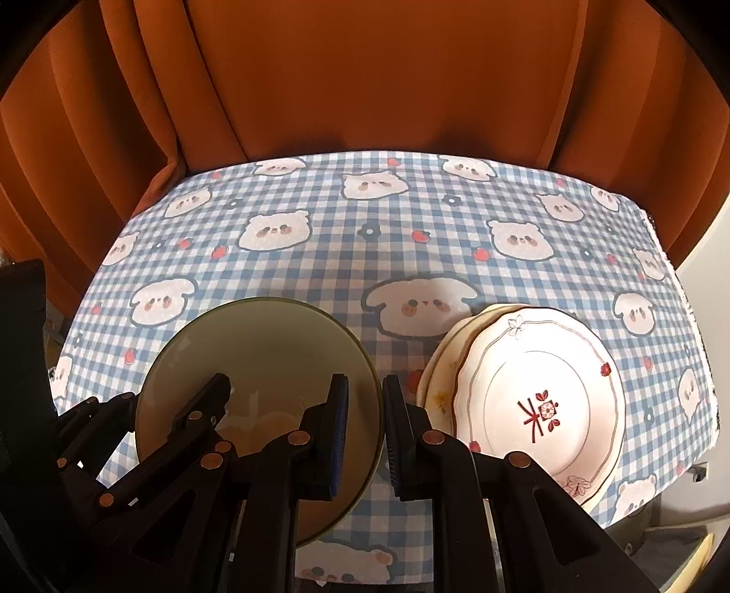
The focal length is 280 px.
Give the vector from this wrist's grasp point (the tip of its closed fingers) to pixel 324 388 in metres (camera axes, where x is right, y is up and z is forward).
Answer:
(-0.020, -0.001, 0.005)

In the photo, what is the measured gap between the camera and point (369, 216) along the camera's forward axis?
36.0 cm

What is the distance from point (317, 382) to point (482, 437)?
0.437 ft

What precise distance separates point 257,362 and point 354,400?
2.33 inches

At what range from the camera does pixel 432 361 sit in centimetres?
21.5

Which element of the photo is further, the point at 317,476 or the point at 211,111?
the point at 211,111

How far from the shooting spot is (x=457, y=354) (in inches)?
8.29

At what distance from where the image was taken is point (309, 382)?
0.138 m

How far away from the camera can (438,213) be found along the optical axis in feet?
1.198

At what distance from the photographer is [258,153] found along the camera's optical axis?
455mm

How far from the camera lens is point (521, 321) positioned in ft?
0.698

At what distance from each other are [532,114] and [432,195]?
0.864ft

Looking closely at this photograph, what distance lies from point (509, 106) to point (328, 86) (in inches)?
11.98

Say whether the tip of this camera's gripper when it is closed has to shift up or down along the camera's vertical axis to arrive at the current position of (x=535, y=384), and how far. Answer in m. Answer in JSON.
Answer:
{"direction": "down", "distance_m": 0.026}

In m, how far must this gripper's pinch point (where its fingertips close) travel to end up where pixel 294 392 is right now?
0.040

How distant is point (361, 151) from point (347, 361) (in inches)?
17.78

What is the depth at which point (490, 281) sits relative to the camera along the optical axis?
301 millimetres

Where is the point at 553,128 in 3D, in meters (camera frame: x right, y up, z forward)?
(0.349, 0.338, 0.340)

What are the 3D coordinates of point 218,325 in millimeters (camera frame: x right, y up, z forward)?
(-78, -7, 139)

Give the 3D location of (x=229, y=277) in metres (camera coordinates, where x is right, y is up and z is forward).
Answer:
(-0.163, 0.044, 0.315)

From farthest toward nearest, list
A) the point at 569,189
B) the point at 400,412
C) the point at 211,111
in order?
the point at 569,189
the point at 211,111
the point at 400,412

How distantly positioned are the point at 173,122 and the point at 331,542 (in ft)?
2.101

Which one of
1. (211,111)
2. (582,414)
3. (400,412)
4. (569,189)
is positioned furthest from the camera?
(569,189)

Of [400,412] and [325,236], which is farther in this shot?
[325,236]

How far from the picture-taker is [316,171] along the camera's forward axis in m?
0.426

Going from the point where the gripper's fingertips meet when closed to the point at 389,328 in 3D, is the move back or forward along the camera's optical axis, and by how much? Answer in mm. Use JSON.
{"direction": "forward", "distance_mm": 145}

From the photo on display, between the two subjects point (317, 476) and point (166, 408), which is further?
point (166, 408)
